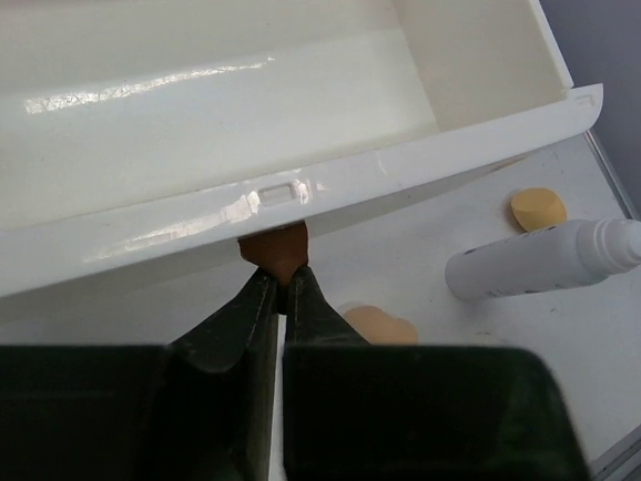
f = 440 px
how far ahead of the gripper tips is the white tube along its axis
[centimetres] Return JSON.
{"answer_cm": 7.3}
Relative to where the hand is now, is the white tube left or right? Return JSON.
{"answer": "right"}
